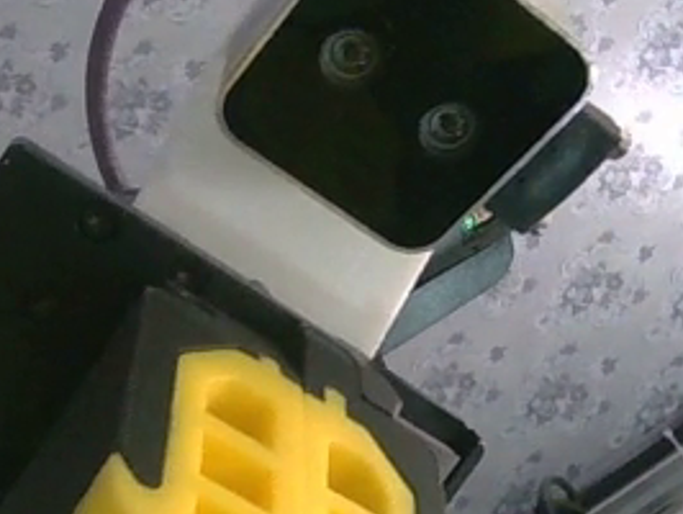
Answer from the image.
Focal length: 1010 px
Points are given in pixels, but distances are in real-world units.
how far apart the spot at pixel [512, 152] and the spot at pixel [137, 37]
52.1cm

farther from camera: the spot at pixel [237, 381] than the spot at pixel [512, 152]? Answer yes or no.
no

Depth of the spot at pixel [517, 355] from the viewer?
75.4cm

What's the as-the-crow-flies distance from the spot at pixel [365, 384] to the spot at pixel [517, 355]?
63.4cm

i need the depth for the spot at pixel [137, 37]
63.2cm

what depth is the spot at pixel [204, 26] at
63.9cm

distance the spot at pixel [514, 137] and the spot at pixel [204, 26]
52.0cm

